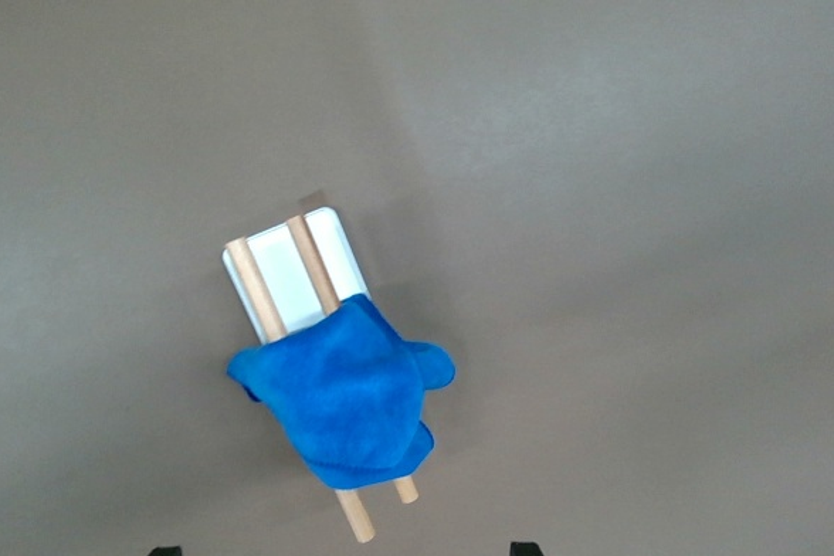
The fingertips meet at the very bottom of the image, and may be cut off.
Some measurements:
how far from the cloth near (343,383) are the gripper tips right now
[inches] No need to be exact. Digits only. 9
